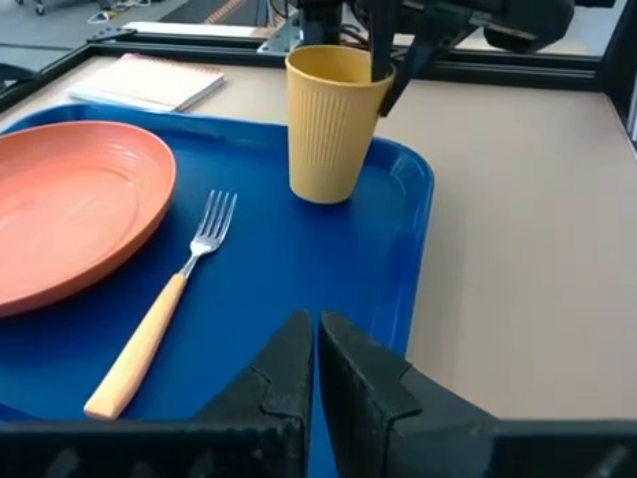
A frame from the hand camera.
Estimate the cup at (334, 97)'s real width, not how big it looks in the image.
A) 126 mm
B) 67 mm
B) 67 mm
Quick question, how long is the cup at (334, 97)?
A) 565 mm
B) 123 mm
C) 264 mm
B) 123 mm
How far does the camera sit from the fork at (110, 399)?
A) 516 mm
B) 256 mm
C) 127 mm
B) 256 mm
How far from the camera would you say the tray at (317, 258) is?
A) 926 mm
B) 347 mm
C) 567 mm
B) 347 mm
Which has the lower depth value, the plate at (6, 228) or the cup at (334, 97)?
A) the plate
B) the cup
B) the cup
